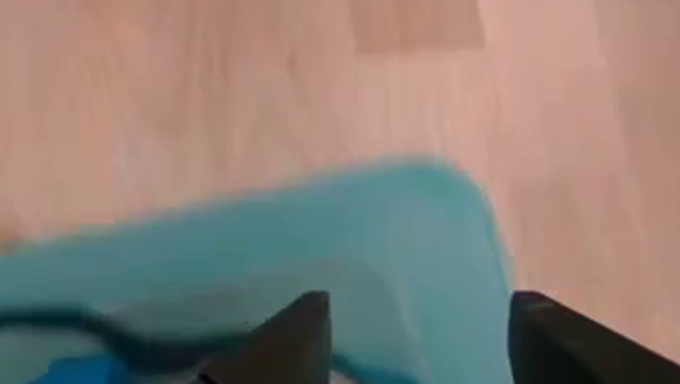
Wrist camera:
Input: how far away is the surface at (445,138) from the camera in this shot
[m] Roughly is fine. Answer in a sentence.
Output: The distance between the lens and the surface at (445,138) is 0.23 metres.
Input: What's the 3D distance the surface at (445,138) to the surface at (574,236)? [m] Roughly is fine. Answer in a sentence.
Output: The actual distance between the surface at (445,138) and the surface at (574,236) is close to 0.06 metres.
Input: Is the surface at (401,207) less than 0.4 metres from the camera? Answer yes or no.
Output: Yes
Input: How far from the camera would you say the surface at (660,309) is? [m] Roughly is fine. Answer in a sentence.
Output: In this image, the depth of the surface at (660,309) is roughly 0.23 metres.
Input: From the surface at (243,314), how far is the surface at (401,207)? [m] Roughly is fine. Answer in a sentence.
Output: The distance separating the surface at (243,314) and the surface at (401,207) is roughly 0.06 metres.
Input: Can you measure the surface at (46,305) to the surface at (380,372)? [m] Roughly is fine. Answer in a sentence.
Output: A straight line from the surface at (46,305) to the surface at (380,372) would be 0.10 metres long.
